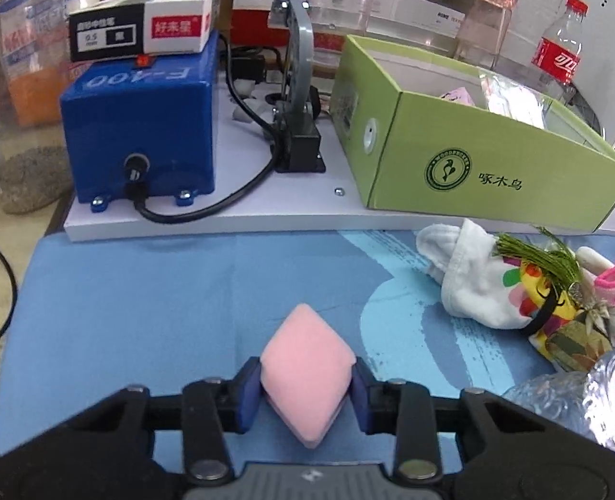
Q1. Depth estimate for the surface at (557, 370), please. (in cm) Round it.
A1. 18 cm

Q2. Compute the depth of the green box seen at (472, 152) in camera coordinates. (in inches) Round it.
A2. 8 in

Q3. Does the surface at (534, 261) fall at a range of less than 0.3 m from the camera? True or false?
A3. true

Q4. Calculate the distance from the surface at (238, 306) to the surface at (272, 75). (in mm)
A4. 308 mm

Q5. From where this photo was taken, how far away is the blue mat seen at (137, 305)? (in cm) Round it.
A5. 18 cm

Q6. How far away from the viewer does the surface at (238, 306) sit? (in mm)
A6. 190 mm

